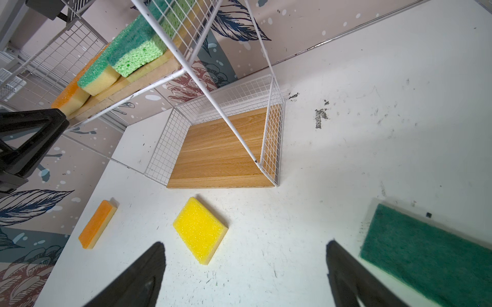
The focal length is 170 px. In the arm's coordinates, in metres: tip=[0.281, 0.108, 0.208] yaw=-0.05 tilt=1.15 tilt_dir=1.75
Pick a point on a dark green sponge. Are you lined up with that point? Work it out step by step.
Dark green sponge: pixel (426, 255)
Where the gripper would land if it went straight down: (307, 270)
Error right in the picture ≈ 0.130 m
Error up in the picture ≈ 0.007 m
Picture right, in the arm's axes = (cos(yaw), sin(yaw)) = (cos(-0.05), sin(-0.05)) = (0.999, -0.050)
Picture up, in the arm's axes = (-sin(yaw), cos(yaw)) = (0.050, 0.999)
Move = error right * picture right + error up * picture up = 0.130 * (0.999, -0.050) + 0.007 * (0.050, 0.999) = (0.130, 0.000) m
Target = tip + move = (0.281, 0.108) + (0.130, 0.000) = (0.411, 0.108) m
Distance to move = sqrt(0.130^2 + 0.000^2) = 0.130 m
Lined up (within 0.02 m)? 0.130 >= 0.02, so no
